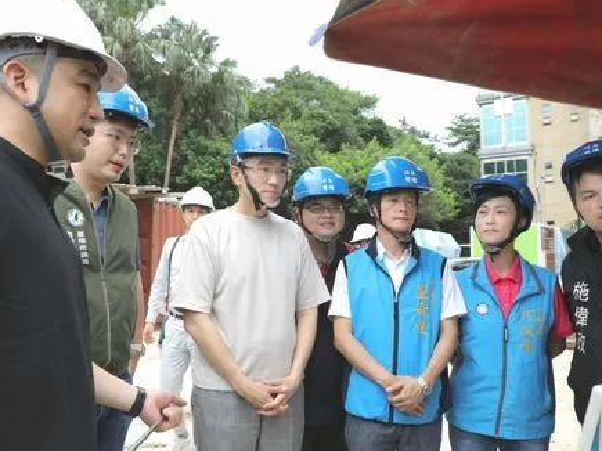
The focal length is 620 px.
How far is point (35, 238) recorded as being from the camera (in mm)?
1266

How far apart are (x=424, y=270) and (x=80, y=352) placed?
2167mm

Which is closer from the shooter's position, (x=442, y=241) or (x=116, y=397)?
(x=116, y=397)

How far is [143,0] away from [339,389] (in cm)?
2871

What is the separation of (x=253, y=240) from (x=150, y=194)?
30.6ft

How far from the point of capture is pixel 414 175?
3.41 m

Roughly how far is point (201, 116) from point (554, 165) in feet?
91.3

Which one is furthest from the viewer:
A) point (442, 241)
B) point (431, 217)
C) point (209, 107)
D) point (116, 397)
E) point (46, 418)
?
point (431, 217)

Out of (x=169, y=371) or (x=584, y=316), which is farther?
(x=169, y=371)

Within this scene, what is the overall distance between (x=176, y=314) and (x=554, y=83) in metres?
2.39

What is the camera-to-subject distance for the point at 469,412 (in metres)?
3.07

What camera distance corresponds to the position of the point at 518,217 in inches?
131

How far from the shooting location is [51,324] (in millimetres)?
1271

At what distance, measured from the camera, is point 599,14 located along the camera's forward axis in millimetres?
2787

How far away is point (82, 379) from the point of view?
1392 millimetres

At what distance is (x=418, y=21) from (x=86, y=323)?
1905 mm

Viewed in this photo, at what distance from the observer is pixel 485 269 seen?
10.8 ft

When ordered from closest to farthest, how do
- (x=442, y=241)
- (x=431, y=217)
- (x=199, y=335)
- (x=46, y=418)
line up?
(x=46, y=418) < (x=199, y=335) < (x=442, y=241) < (x=431, y=217)

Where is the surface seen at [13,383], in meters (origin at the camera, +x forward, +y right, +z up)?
(1.19, -0.58, -0.32)

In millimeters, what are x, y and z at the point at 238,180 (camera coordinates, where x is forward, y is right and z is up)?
(3110, -317, 228)

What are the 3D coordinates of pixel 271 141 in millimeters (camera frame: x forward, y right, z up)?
(3078, -147, 418)

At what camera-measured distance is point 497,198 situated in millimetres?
3341

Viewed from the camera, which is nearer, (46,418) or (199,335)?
(46,418)
